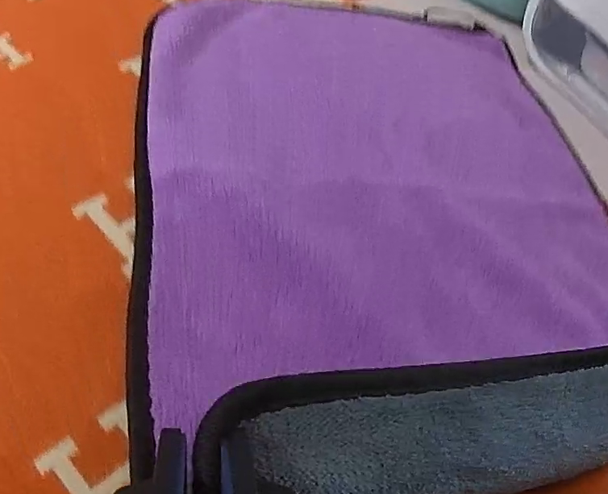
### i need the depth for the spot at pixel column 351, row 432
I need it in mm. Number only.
131

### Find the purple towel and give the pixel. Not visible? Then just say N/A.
column 365, row 193

